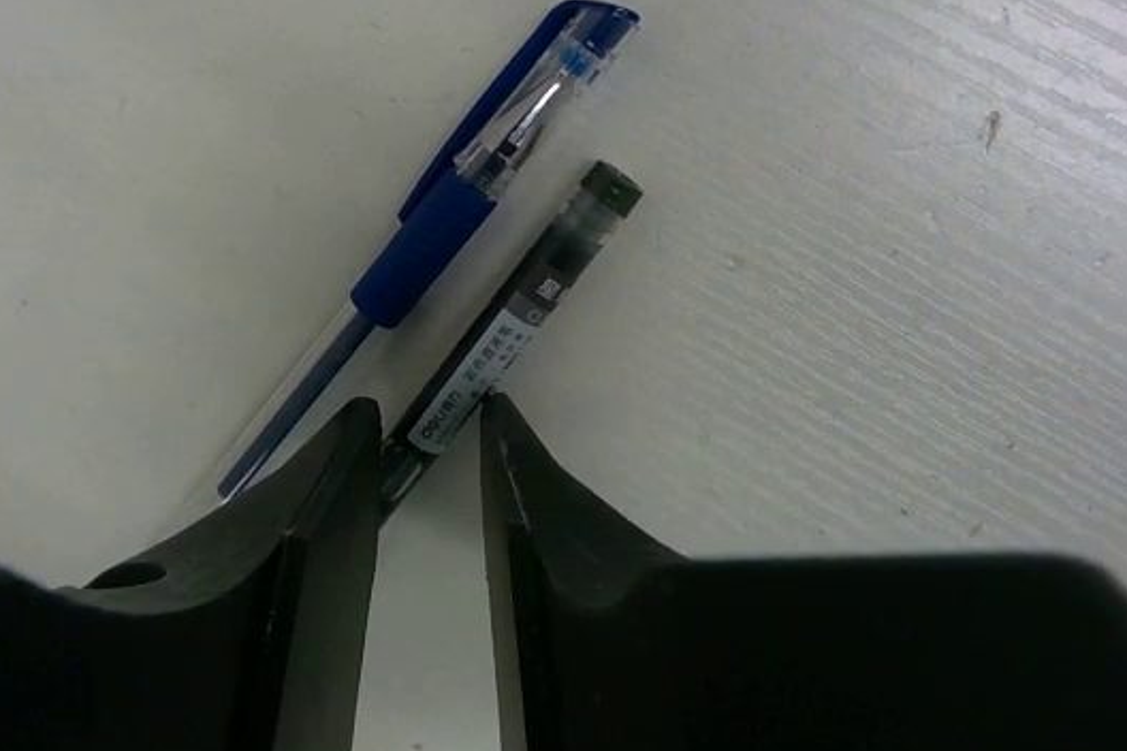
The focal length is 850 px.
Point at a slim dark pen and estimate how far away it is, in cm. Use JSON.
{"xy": [607, 197], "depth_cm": 13.6}
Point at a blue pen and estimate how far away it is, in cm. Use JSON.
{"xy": [577, 37], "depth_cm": 13.2}
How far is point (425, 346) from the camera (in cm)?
15.1
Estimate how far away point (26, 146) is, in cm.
16.8
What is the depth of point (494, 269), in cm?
14.4
